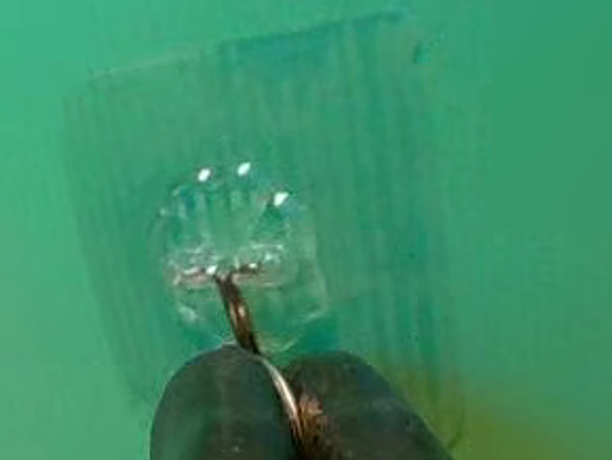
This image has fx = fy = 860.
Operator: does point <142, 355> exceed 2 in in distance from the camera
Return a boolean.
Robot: true
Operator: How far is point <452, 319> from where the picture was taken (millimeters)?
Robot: around 99 mm
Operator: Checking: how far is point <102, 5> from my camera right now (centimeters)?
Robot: around 10.7 cm
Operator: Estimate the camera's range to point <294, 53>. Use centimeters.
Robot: around 9.8 cm
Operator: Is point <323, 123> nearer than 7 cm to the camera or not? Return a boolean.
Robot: false
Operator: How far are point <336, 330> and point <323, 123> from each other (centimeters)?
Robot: around 2.5 cm
